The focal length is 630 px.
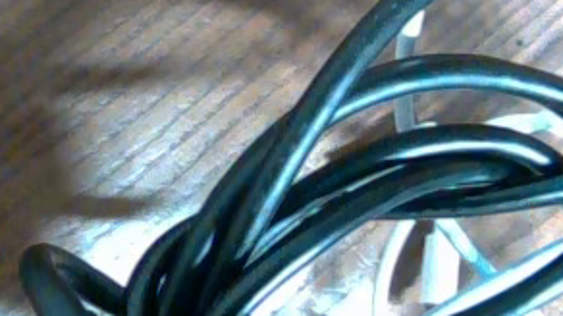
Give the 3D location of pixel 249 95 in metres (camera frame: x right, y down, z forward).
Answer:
(-0.007, -0.013, 0.135)

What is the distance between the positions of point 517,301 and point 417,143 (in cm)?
2.7

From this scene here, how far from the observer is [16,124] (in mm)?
113

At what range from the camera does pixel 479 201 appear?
104 millimetres

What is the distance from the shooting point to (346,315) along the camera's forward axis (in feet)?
0.497

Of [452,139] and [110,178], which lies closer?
[452,139]

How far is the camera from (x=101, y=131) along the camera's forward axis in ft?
0.397

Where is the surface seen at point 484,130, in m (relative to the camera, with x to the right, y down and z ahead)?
(0.031, -0.005, 0.104)

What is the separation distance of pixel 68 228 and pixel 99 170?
0.013m

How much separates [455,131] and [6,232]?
82 millimetres

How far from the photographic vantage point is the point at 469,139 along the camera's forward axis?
0.334 ft

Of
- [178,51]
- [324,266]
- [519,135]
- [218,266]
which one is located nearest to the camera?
[218,266]

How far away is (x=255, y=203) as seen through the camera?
0.084 m

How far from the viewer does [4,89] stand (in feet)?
0.365

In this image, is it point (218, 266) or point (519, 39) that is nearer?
point (218, 266)

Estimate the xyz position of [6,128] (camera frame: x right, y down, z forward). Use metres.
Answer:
(-0.052, -0.006, 0.112)

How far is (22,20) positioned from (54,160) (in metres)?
0.028

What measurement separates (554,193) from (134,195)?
0.074 meters

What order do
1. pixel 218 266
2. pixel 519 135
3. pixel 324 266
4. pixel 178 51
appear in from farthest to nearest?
pixel 324 266, pixel 178 51, pixel 519 135, pixel 218 266

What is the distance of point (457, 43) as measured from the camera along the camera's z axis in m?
0.158

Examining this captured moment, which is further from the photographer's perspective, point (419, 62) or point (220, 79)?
point (220, 79)

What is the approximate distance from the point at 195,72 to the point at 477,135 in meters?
0.056

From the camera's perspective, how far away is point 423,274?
15.5 cm
